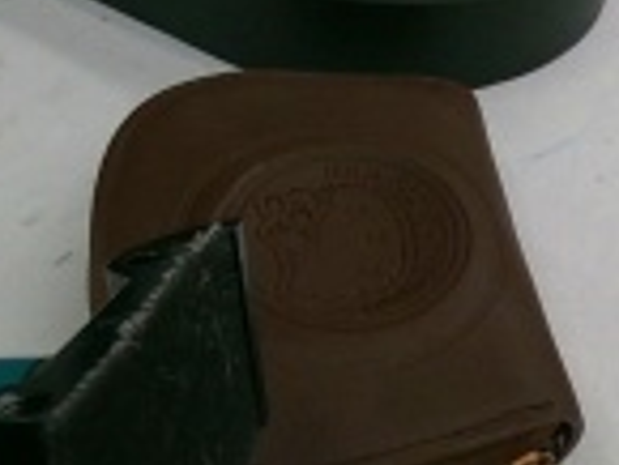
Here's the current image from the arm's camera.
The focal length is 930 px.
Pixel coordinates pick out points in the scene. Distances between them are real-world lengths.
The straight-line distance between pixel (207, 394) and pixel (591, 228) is 150 millimetres.
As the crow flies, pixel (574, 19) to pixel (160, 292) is 208 millimetres.
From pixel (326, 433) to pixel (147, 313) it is 77 millimetres.
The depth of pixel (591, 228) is 224 millimetres.
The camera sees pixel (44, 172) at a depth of 242 millimetres.
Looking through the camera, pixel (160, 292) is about 91 millimetres away.
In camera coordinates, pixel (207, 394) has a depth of 98 millimetres.
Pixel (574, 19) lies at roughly 266 millimetres from the camera.
